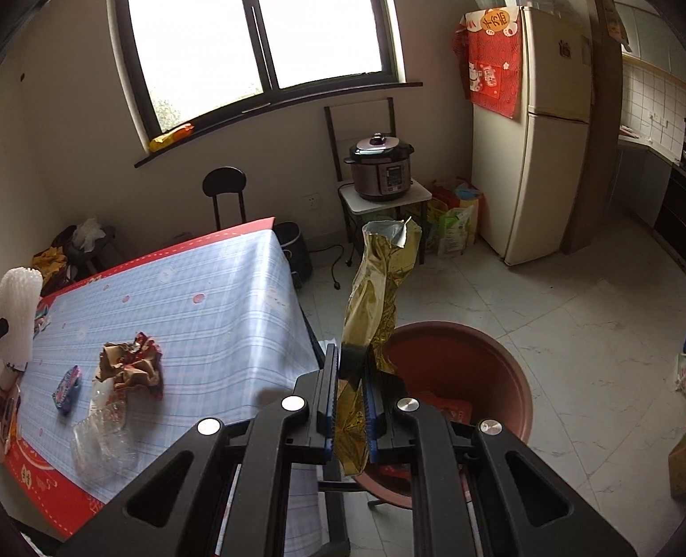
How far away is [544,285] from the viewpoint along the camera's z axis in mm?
1201

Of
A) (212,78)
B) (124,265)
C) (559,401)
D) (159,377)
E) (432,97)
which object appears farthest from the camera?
(432,97)

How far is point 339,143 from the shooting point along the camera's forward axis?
1320 mm

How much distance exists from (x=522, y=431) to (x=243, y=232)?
648mm

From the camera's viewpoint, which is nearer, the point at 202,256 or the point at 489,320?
the point at 202,256

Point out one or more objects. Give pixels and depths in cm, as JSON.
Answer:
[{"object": "tall gold foil bag", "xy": [379, 288], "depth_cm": 10.3}, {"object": "cream fridge", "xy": [547, 141], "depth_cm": 83.7}, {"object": "rice cooker", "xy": [381, 168], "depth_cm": 105.9}, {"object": "crumpled brown-red wrapper", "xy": [130, 367], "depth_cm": 29.7}, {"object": "red-brown bin", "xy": [459, 367], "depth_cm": 37.7}]

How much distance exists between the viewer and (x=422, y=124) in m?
1.31

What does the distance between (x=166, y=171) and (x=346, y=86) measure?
106.9 cm

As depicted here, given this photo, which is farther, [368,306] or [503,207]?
[503,207]

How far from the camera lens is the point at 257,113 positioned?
1105 millimetres

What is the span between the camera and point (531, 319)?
1082mm

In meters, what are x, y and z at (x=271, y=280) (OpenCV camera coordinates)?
(-0.119, 0.004, 0.450)

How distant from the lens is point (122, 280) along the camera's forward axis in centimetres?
58.8

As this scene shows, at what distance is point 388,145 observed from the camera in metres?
1.05

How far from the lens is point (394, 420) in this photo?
2.79 inches

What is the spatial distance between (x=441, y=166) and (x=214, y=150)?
1301 millimetres

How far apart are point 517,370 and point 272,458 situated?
35.6cm

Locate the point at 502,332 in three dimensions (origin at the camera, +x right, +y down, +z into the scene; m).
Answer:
(0.722, 0.246, 1.075)
